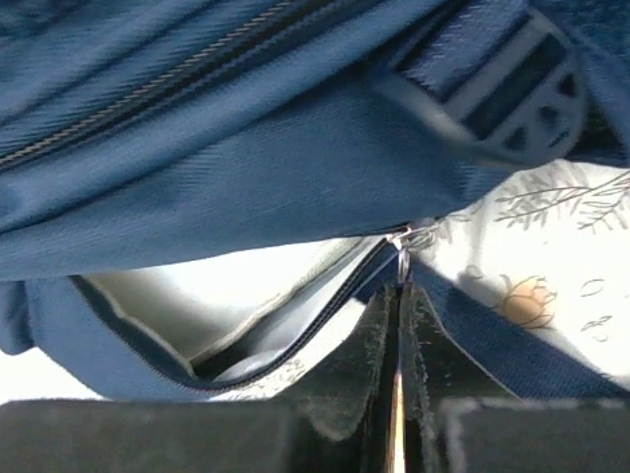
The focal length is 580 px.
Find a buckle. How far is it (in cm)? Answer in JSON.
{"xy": [482, 74], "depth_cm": 10.3}
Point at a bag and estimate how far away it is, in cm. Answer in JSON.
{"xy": [157, 82], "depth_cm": 9.2}
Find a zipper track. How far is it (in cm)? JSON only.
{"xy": [210, 61], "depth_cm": 9.3}
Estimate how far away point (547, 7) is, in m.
0.108
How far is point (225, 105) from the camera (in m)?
0.096
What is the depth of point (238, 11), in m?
0.091
